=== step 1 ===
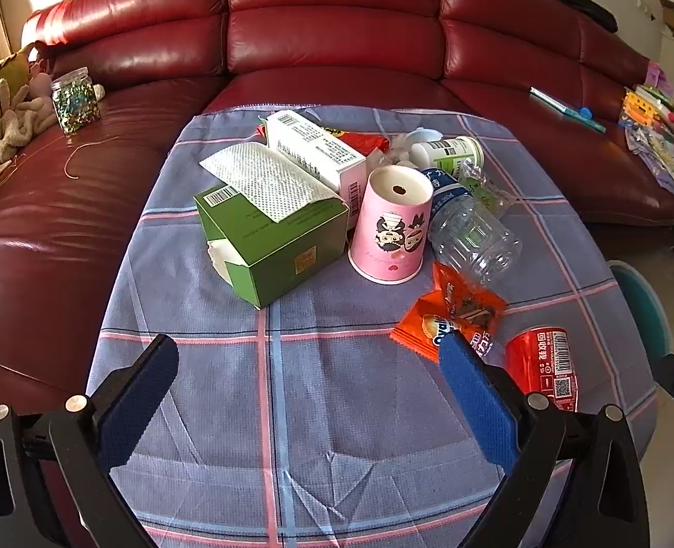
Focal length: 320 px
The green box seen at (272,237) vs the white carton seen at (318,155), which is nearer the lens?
Pretty sure it's the green box.

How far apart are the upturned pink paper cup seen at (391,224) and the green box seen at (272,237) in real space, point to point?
About 8.9 cm apart.

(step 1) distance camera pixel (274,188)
Looks like 23.7 cm.

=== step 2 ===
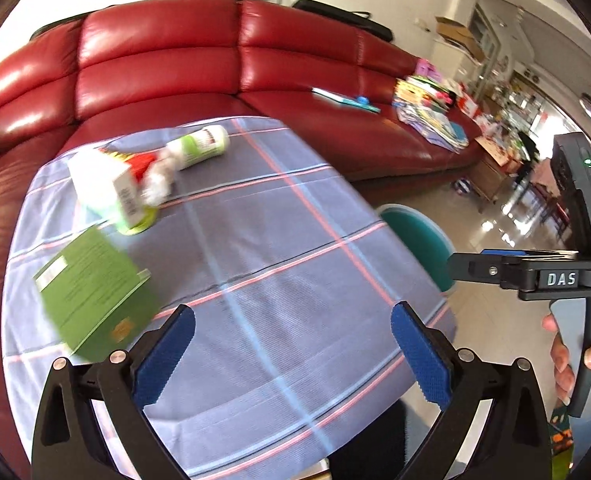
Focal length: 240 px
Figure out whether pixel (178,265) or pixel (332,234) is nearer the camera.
Pixel (178,265) is in front.

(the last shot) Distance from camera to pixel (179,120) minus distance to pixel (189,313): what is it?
About 49.2 cm further away.

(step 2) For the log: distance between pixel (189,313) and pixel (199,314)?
Roughly 12.9 cm in a straight line.

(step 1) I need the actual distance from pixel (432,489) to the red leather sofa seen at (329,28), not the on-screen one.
That's roughly 106.1 cm.

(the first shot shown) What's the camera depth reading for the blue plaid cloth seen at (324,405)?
The camera is 21.6 cm from the blue plaid cloth seen at (324,405).

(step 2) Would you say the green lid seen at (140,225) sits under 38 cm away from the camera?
yes

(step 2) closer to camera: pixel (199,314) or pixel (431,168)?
Pixel (199,314) is closer to the camera.

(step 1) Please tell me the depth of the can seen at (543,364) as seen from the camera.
That's 19.0 cm.

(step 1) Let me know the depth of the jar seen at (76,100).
The camera is 44.2 cm from the jar seen at (76,100).

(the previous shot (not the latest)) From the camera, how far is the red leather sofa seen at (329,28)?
The camera is 75.2 cm from the red leather sofa seen at (329,28).

